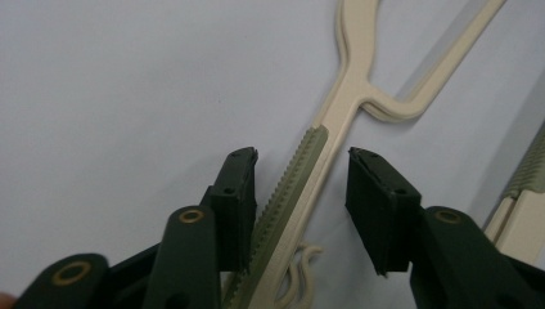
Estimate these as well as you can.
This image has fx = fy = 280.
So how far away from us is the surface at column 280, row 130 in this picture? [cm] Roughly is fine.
12 centimeters
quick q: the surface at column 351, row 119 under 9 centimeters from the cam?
no
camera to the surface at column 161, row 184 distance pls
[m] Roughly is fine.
0.11 meters
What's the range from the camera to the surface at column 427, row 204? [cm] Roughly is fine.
11 centimeters
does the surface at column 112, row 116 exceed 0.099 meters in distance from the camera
yes
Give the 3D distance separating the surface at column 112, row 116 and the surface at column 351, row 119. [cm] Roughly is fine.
11 centimeters
